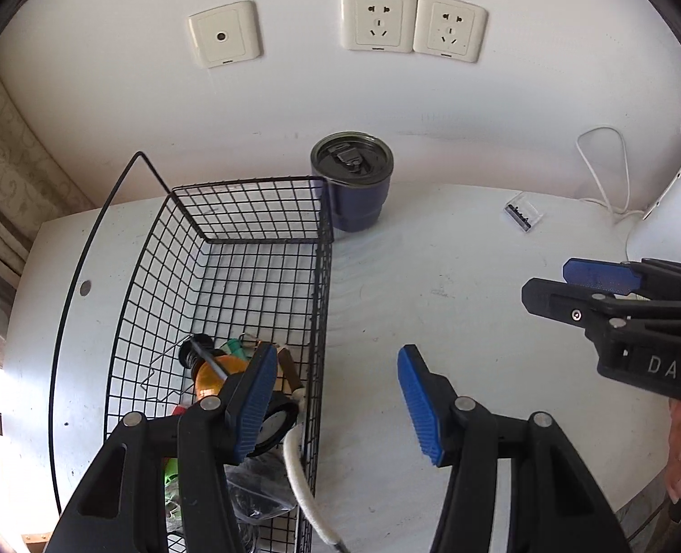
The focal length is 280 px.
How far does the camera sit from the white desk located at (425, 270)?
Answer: 27 centimetres.
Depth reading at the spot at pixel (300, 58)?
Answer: 26 centimetres.
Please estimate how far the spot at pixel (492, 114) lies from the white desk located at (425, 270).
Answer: 27 centimetres.
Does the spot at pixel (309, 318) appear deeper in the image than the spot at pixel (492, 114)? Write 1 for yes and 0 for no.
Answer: 0
